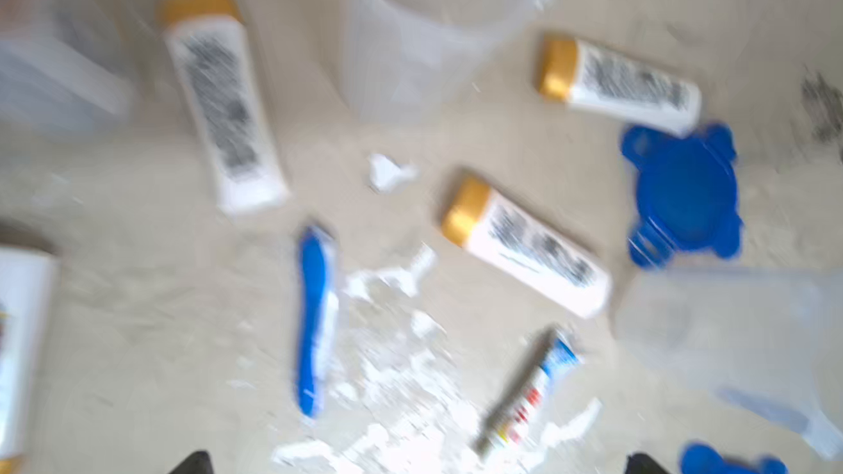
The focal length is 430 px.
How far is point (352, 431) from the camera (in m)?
0.28
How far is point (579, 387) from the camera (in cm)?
31.4
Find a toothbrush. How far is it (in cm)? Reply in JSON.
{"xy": [316, 255], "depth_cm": 26.3}
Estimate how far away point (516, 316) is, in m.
0.30
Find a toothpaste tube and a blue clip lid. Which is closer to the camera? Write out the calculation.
Toothpaste tube: at (508, 426), depth: about 28.5 cm
Blue clip lid: at (687, 180), depth: about 33.2 cm
Comparison: 28.5 < 33.2
Closer: toothpaste tube
